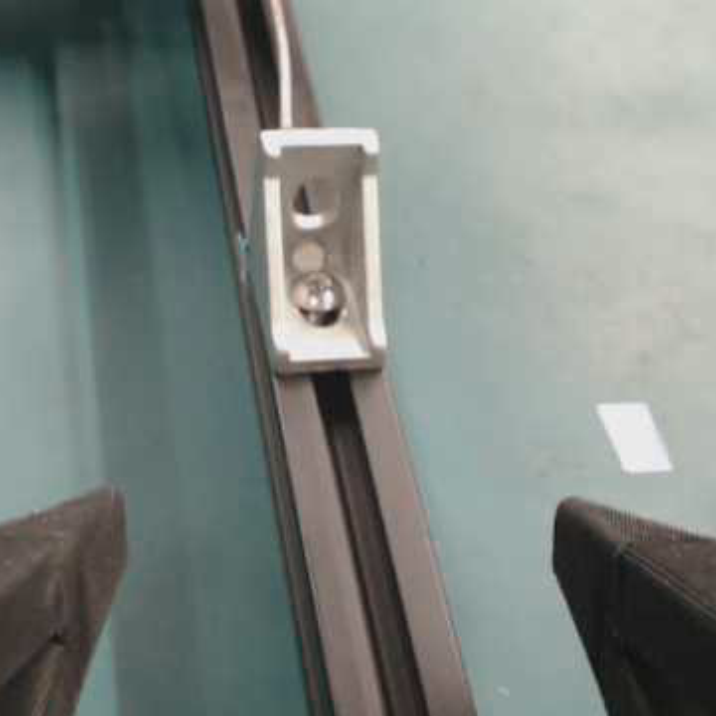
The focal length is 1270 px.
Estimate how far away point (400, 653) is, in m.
0.17
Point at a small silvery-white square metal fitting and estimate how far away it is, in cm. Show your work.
Location: (315, 229)
Endpoints: (311, 130), (321, 369)
Span in pixels = √((321 - 311)² + (369 - 130)²) = 239 px
Physical span ≈ 3.8 cm
Depth = focal length · physical span / span in pixels = 1270 · 3.8 / 239 = 20.2 cm
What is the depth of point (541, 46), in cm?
34.1
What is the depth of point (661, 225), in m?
0.30
